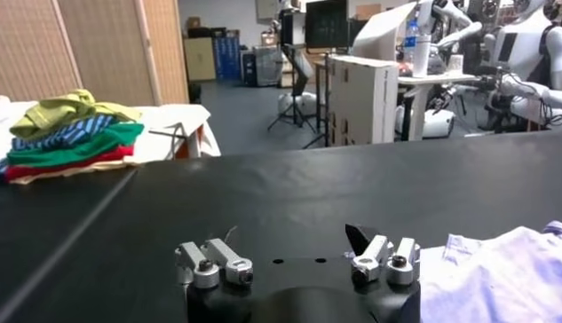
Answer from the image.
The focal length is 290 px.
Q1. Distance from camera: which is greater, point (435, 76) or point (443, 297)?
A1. point (435, 76)

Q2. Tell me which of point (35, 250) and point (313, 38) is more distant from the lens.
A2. point (313, 38)

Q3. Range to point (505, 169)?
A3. 1.6 ft

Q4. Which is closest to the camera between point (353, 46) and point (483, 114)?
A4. point (353, 46)

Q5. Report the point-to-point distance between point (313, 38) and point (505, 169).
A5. 6.2 ft

